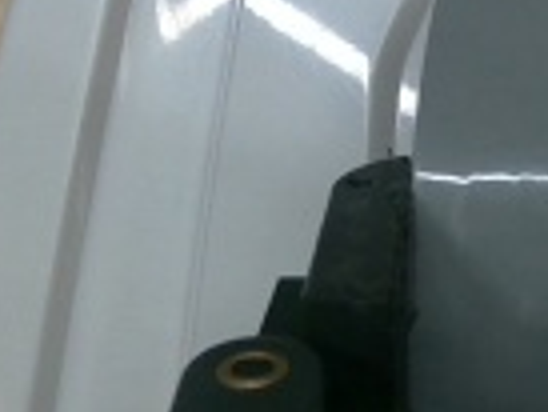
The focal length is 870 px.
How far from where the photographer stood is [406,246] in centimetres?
8.7

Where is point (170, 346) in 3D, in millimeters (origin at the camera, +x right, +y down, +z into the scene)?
(-15, 22, 143)

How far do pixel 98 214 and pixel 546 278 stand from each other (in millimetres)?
86

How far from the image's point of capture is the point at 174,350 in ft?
0.47

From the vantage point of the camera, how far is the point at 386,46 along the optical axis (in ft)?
0.53

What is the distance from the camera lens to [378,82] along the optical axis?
16.1 centimetres

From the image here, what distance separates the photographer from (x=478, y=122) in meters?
0.10

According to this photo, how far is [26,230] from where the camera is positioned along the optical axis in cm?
15.0

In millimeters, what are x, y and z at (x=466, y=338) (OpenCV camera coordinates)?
(20, 13, 87)

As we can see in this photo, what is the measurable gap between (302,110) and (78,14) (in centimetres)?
4.3

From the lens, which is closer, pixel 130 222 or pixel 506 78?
pixel 506 78

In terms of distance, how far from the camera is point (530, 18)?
0.12 metres

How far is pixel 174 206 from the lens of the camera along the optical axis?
15.0 cm

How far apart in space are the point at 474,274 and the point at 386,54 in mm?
82

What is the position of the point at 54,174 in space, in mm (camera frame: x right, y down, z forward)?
(-35, -5, 152)

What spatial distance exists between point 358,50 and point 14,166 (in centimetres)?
6.3

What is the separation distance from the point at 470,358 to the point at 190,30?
96 mm

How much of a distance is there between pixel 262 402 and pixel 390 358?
0.040 feet

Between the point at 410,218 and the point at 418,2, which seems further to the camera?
the point at 418,2

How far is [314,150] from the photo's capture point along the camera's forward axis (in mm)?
156

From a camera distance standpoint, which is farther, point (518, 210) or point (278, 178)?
point (278, 178)
